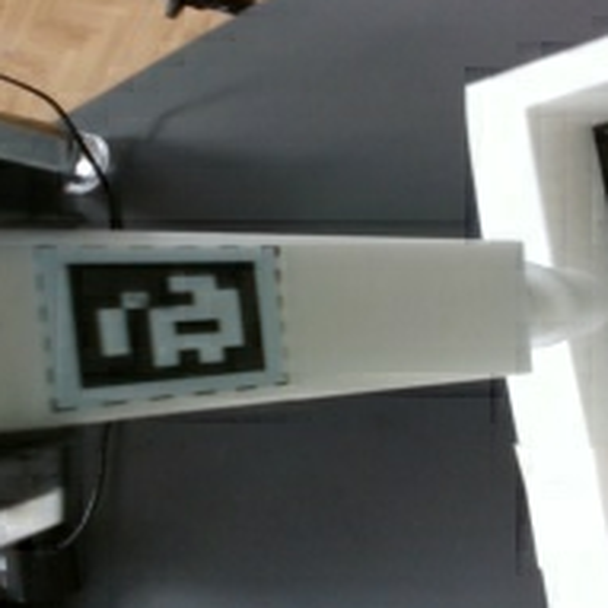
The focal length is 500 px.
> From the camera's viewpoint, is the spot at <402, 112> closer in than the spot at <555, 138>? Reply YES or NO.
NO
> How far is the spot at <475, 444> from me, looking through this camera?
26.8 centimeters
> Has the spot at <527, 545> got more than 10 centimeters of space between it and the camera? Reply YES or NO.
YES
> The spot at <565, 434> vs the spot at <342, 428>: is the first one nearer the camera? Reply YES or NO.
YES
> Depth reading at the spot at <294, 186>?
35.4 centimeters
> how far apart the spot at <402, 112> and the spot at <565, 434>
20.0 centimeters
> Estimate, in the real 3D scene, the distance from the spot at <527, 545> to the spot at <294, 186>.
23.7 centimeters
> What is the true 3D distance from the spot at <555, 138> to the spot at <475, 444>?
15.6 centimeters
